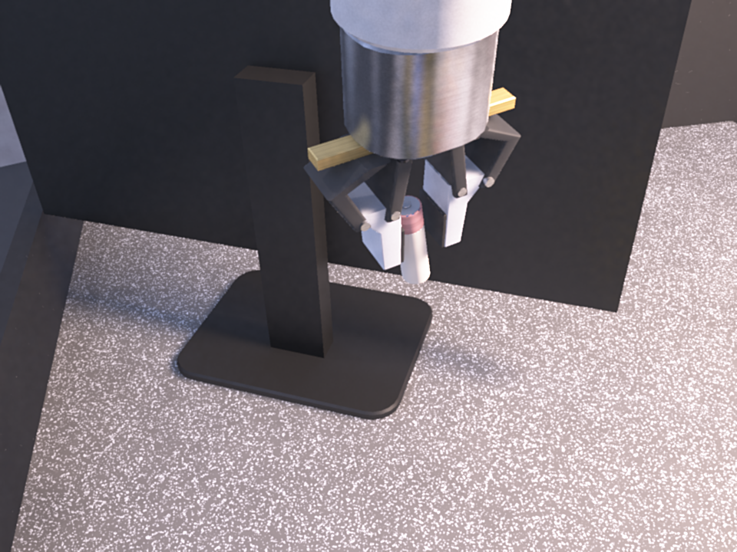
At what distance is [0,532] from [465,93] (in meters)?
0.470

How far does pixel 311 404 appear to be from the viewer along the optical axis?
649 millimetres

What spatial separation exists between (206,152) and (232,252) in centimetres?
24.1

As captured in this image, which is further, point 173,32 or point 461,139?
point 173,32

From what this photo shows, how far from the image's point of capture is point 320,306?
65.2 cm

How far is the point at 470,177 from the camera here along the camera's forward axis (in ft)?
1.102

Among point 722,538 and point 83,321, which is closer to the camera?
point 722,538

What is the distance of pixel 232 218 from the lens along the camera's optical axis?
2.156 feet

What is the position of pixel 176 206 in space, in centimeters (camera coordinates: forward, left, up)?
(67.0, 17.6, 6.4)

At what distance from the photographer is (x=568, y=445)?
612mm

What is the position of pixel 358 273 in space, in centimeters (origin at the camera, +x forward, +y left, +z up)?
(81.2, 1.2, 0.3)

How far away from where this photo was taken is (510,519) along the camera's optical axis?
21.93 inches

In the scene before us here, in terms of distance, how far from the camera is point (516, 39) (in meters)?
0.488

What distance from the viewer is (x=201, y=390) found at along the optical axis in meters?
0.673

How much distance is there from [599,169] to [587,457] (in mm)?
240

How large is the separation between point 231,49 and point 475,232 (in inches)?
9.35

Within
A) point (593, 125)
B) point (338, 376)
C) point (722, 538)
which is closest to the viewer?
point (593, 125)
